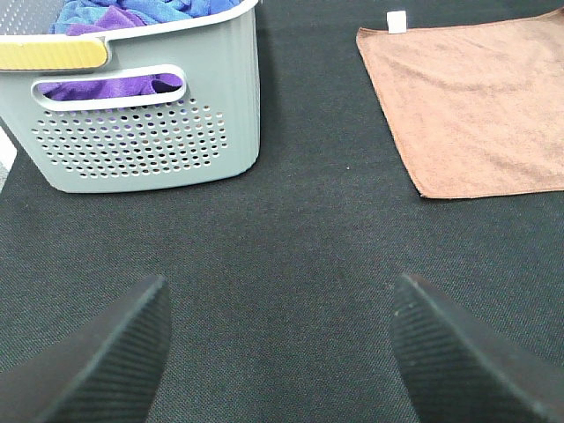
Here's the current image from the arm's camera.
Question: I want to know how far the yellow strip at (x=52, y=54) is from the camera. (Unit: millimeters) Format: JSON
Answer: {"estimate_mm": 321}

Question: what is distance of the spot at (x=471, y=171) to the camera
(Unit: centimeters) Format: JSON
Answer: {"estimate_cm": 47.8}

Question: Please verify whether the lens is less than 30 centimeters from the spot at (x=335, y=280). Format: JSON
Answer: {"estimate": false}

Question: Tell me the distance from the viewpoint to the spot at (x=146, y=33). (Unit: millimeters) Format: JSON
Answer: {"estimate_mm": 319}

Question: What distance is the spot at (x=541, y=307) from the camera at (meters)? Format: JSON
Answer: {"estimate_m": 0.375}

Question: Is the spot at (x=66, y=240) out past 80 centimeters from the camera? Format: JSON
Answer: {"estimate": false}

